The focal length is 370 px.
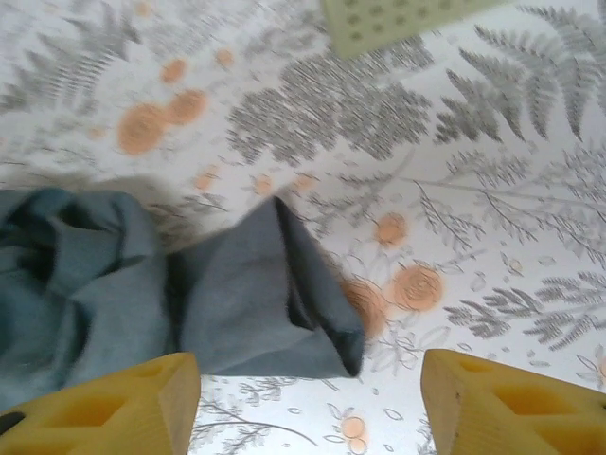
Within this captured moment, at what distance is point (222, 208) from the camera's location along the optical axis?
263 millimetres

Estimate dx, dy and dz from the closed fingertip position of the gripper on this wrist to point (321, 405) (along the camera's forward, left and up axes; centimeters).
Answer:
(12.4, -0.8, -6.9)

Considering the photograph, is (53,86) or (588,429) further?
(53,86)

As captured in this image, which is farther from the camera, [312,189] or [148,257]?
[312,189]

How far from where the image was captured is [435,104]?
0.803ft

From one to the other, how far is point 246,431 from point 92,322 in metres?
0.11

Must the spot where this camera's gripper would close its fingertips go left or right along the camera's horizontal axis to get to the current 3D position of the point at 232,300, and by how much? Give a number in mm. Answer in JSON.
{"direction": "left", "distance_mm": 45}

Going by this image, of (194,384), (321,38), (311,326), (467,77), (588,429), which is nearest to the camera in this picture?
(588,429)

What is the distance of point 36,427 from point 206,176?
22.5 cm

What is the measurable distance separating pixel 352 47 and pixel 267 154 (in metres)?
0.10

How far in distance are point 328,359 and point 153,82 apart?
25.8cm

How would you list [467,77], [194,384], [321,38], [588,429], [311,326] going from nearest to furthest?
1. [588,429]
2. [194,384]
3. [311,326]
4. [467,77]
5. [321,38]

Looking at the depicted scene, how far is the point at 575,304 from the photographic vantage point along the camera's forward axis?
0.20m

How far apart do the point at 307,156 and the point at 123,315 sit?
0.15 metres

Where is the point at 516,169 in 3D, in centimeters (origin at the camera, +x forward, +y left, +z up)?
(22.3, -12.8, 3.5)

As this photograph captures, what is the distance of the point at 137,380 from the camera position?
7.6 centimetres

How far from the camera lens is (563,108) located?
0.23 m

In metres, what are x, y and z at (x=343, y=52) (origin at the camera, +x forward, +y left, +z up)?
(0.264, -0.027, 0.125)

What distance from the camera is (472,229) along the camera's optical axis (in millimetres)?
221

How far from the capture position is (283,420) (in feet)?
0.72

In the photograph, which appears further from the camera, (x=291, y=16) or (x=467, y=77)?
(x=291, y=16)

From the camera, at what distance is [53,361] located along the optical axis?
0.649 ft

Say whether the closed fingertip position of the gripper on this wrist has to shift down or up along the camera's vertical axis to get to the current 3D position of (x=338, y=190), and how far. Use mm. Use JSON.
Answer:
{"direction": "up", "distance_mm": 60}

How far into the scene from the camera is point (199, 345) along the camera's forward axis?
0.713ft

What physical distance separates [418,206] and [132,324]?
0.18 meters

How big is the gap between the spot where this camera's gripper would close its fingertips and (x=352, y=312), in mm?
132

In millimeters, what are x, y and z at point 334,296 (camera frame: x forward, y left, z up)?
(227, -18, -42)
